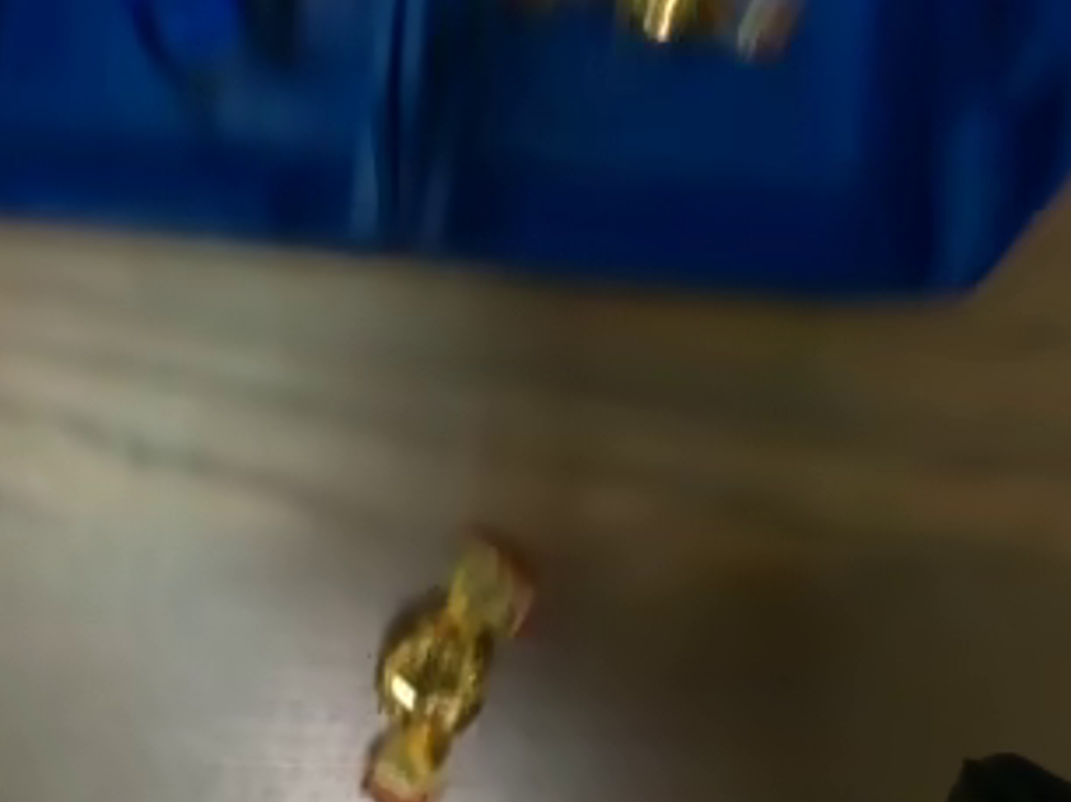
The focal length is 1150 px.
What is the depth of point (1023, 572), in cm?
24.0
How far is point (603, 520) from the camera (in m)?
0.24
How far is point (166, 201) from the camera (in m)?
0.21
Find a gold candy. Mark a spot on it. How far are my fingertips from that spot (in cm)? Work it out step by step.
Where the fingertips would meet: pixel (424, 756), depth ~ 9.9 cm
Gold candy: pixel (463, 621), depth ~ 23.4 cm
Ahead = object depth - fingertip depth = 23.4 - 9.9 = 13.5 cm
Right of the fingertips ~ 0.9 cm
Down from the fingertips ~ 1.4 cm
Distance = sqrt(ahead**2 + right**2 + down**2) = sqrt(13.5**2 + 0.9**2 + 1.4**2) = 13.6 cm
